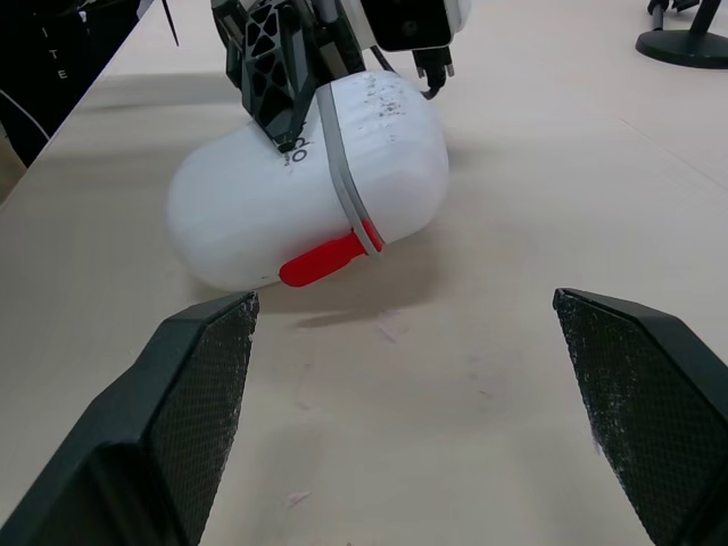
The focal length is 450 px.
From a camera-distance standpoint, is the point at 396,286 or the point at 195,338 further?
the point at 396,286

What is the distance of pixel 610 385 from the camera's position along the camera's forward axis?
8.1 centimetres

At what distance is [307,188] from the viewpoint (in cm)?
15.3

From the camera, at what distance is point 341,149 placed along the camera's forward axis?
15.2 centimetres

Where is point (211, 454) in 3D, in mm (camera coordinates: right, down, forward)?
(-26, 30, 74)

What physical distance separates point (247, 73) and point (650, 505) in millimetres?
173

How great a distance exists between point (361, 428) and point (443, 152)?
0.102 metres

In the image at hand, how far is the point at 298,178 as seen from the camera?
15.4cm

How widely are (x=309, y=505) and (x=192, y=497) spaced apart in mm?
55

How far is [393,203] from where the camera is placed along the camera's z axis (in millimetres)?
156

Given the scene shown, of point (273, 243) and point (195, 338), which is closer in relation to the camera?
point (195, 338)

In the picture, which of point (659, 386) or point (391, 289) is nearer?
point (659, 386)

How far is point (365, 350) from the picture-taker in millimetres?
155

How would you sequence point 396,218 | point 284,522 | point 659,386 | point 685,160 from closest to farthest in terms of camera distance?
point 659,386
point 284,522
point 396,218
point 685,160

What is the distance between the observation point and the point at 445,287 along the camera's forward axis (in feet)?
0.587

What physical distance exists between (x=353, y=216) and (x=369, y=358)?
49 mm

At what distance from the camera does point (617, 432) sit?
0.078 metres

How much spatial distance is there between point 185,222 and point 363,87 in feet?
0.268

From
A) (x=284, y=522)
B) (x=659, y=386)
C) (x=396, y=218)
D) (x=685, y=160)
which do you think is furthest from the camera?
(x=685, y=160)

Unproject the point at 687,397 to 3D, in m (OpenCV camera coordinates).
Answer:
(0.045, 0.017, 0.062)

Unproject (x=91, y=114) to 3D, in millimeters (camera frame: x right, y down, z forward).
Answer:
(-214, -125, 343)

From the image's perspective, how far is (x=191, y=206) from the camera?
165mm
